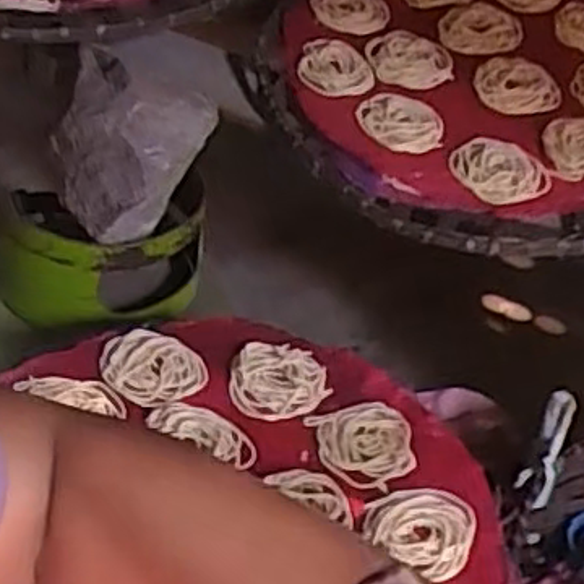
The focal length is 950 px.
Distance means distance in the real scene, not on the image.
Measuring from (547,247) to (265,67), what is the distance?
0.948 ft

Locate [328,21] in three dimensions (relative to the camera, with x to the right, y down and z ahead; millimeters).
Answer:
(33, -251, 895)

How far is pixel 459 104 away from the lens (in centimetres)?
84.3

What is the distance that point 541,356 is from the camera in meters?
1.225

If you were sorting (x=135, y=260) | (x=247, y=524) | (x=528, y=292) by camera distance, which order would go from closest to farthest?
1. (x=247, y=524)
2. (x=135, y=260)
3. (x=528, y=292)

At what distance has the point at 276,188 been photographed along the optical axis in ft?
3.947

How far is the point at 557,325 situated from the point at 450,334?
0.133m

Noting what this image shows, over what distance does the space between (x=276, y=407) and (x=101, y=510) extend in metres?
0.325

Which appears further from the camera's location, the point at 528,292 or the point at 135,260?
the point at 528,292

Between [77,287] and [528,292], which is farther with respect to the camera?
[528,292]

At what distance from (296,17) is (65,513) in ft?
2.131

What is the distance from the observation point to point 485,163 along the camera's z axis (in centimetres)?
78.1

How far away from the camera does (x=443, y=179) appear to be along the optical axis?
770 mm

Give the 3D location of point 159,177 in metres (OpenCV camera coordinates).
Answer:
(-0.097, -0.084, 0.698)

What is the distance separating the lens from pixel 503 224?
0.759 m

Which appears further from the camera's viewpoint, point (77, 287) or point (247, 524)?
point (77, 287)

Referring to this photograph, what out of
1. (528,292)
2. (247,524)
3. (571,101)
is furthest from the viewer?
(528,292)

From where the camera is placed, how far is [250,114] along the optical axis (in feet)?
2.721

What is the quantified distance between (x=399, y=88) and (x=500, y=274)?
45.1 centimetres

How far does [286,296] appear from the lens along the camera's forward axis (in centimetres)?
124.6

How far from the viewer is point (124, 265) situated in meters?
0.752

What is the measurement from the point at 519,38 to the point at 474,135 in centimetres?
13.7

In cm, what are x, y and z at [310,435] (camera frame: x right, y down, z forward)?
(1.3, 10.0, 66.2)
